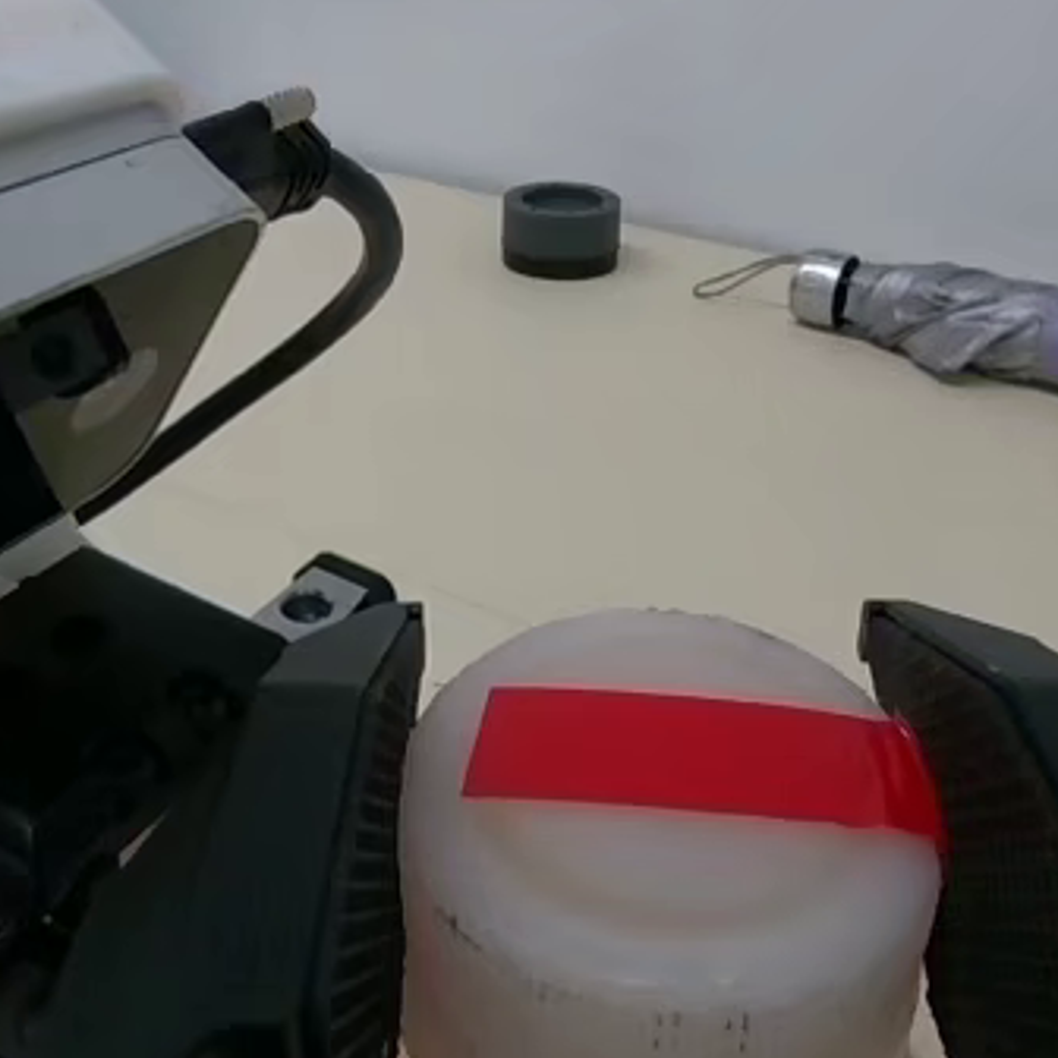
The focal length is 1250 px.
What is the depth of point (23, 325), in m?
0.093
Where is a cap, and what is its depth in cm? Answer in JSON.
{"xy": [675, 892], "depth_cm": 7.7}
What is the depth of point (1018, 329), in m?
0.543
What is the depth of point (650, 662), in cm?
9.1
